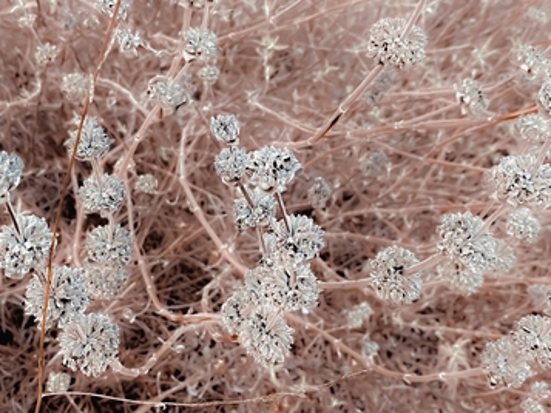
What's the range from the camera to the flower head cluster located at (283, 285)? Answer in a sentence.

It's about 13.0 inches away.

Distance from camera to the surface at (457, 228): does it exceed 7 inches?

yes

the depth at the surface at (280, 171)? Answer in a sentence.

I'd estimate 13.0 inches.

